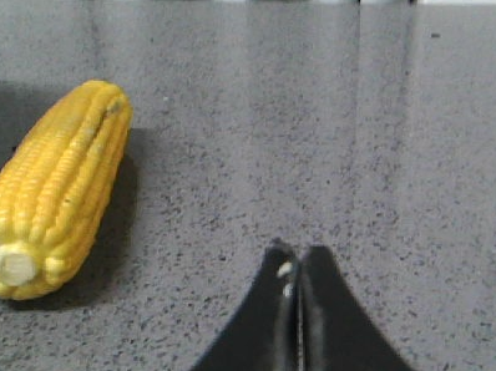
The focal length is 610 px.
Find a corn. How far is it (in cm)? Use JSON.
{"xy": [34, 224], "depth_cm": 23.7}
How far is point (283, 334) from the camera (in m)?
0.084
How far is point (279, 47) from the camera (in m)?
0.538
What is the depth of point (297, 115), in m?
0.422
